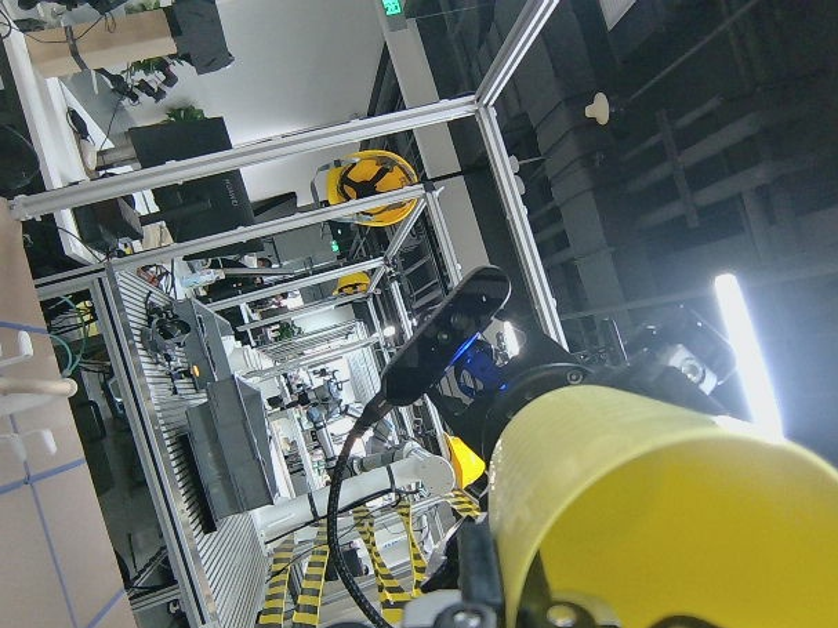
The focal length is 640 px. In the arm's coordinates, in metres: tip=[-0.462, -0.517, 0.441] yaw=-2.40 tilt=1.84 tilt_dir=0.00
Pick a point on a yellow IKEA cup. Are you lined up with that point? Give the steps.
Yellow IKEA cup: at (657, 509)
Going straight down, the gripper lands at: (495, 563)
Gap right in the picture ≈ -0.001 m
Gap up in the picture ≈ 0.008 m
Picture right, in the arm's axes = (cos(yaw), sin(yaw)) = (cos(-2.40), sin(-2.40)) = (-0.737, -0.675)
Picture up, in the arm's axes = (-sin(yaw), cos(yaw)) = (0.675, -0.737)
Move = gap right * picture right + gap up * picture up = -0.001 * (-0.737, -0.675) + 0.008 * (0.675, -0.737) = (0.006, -0.005) m
Target = tip + move = (-0.462, -0.517) + (0.006, -0.005) = (-0.456, -0.522) m
Length of the move = sqrt(0.006^2 + (-0.005)^2) = 0.008 m
Lined up (within 0.02 m)? 0.008 < 0.02, so yes
